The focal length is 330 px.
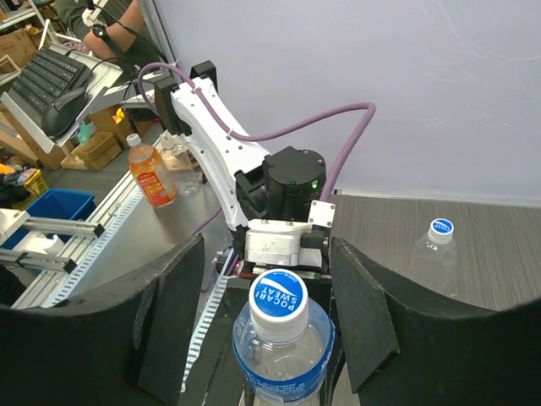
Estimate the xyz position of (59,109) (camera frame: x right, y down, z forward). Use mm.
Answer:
(-361, -158, 558)

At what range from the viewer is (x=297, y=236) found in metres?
0.247

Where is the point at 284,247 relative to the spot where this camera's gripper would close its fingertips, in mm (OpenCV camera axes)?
(12, 15, 97)

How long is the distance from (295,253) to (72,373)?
7.79 inches

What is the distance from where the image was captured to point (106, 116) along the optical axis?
2631 mm

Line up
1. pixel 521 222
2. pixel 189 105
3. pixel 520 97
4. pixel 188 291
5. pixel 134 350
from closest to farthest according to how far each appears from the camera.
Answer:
pixel 134 350
pixel 188 291
pixel 189 105
pixel 520 97
pixel 521 222

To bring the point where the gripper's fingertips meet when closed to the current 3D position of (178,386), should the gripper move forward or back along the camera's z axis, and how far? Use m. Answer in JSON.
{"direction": "back", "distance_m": 0.041}

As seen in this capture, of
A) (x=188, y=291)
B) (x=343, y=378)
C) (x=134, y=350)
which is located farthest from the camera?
(x=343, y=378)

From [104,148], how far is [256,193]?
266.1cm

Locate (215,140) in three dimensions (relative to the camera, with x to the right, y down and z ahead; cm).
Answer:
(-7.4, -8.2, 43.9)

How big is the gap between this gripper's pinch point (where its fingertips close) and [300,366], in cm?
9.0

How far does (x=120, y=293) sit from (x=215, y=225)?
760mm

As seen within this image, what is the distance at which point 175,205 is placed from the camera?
91.1 cm

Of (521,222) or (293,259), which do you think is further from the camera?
(521,222)

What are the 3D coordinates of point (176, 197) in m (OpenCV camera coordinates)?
(-0.269, -0.014, 0.933)

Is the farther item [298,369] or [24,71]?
[24,71]

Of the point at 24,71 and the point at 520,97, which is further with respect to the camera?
the point at 24,71

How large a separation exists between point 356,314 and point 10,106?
924 mm

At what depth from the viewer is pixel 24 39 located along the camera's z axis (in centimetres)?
322.6

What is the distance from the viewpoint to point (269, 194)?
33.5 centimetres

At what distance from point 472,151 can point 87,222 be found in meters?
0.971

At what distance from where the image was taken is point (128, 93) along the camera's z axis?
73.9 cm

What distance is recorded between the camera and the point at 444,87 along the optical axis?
653 millimetres

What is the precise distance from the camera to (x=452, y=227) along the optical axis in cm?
45.0

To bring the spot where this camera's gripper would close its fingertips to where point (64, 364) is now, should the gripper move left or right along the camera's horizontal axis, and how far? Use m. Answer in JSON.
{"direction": "left", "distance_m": 0.031}

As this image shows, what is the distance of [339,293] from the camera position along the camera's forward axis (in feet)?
0.409

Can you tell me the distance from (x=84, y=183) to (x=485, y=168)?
265.1 centimetres
